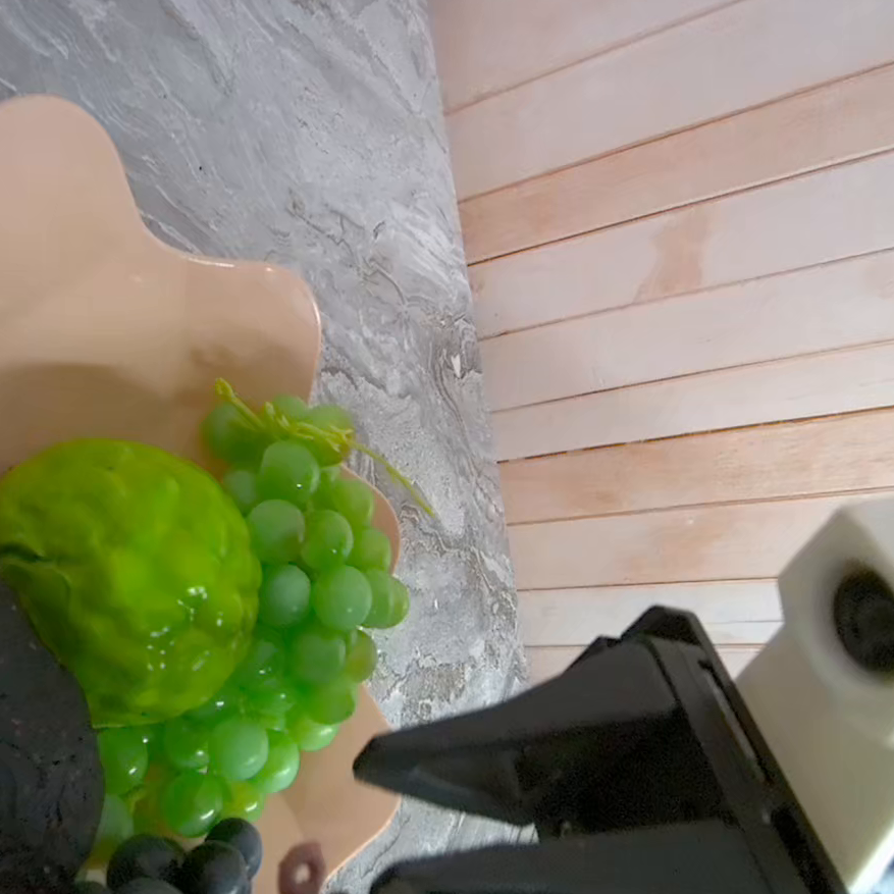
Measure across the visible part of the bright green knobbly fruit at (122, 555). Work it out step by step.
Actual size ≈ 7.3 cm
Edges: (46, 449), (219, 689)
Size in pixels = sqrt((219 - 46)^2 + (689 - 449)^2) = 296 px
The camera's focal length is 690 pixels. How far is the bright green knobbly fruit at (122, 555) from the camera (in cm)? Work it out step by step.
Distance = focal length * actual size / size in pixels = 690 * 7.3 / 296 = 17.0 cm
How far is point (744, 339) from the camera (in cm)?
60.5
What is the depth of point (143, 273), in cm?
19.2
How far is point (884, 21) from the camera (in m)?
0.507
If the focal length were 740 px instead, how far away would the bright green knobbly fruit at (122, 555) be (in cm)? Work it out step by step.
Distance = focal length * actual size / size in pixels = 740 * 7.3 / 296 = 18.2 cm
